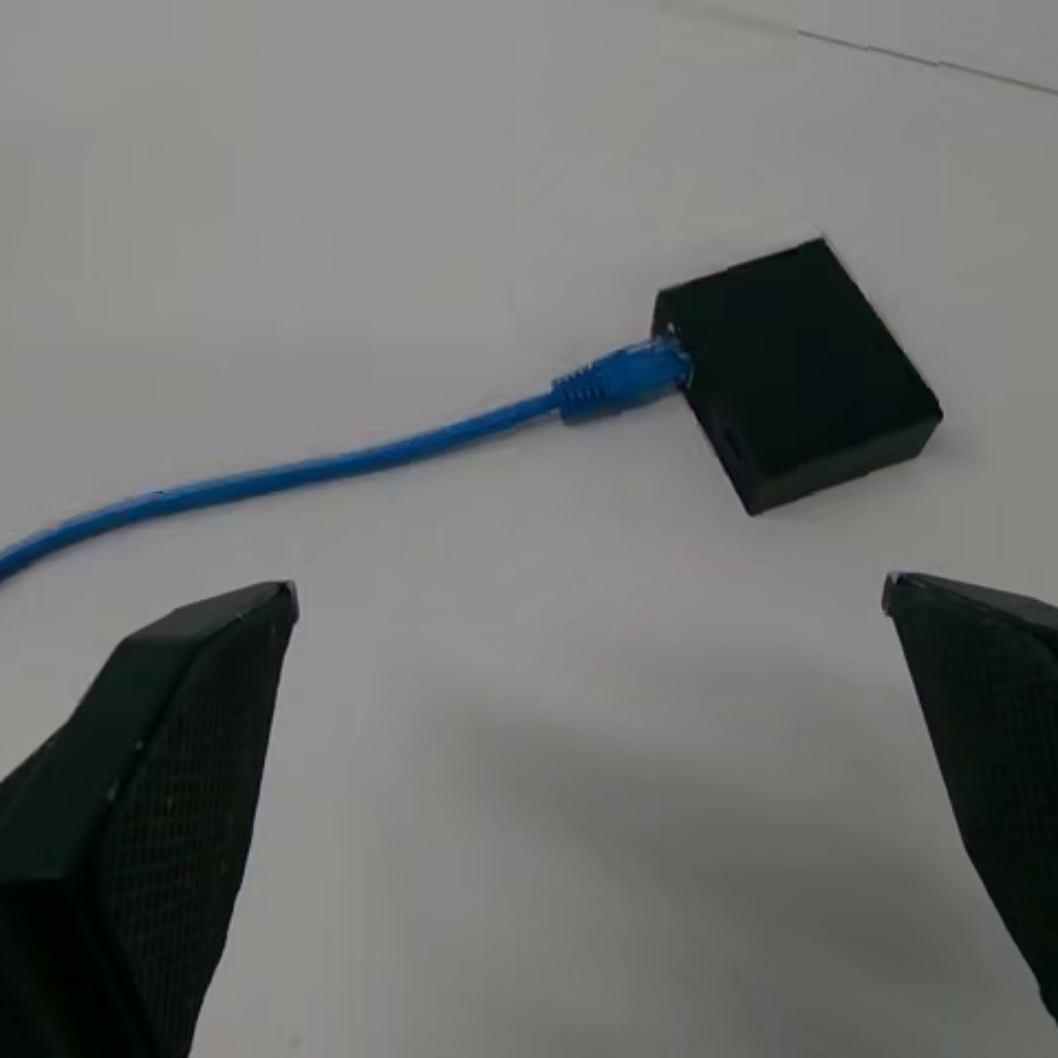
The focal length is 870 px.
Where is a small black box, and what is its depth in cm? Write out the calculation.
Position in the image: (807, 397)
Edge pixels: (745, 266), (851, 477)
Span in pixels = √((851 − 745)² + (477 − 266)²) = 236 px
True span ≈ 5.1 cm
Depth = focal length × true span ÷ span in pixels = 870 × 5.1 ÷ 236 = 18.8 cm
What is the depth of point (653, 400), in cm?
19.5
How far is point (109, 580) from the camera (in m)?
0.194
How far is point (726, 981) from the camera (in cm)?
13.4
